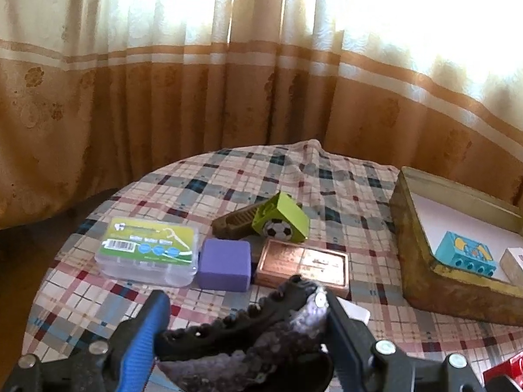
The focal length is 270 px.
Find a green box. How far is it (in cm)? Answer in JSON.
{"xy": [279, 218], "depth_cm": 21.7}
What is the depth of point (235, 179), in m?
0.329
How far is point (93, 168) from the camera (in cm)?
107.6
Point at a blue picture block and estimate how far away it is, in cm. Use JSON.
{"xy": [463, 253], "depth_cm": 18.9}
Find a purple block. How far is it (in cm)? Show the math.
Location: (226, 259)
Edge pixels: (199, 263), (250, 266)
Span in pixels = √((250 − 199)² + (266 − 263)²) = 51 px
Actual span ≈ 3.9 cm
Depth = focal length × actual span / span in pixels = 270 × 3.9 / 51 = 20.6 cm
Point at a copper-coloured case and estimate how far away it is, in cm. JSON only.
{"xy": [282, 259], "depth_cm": 20.9}
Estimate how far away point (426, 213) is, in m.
0.292
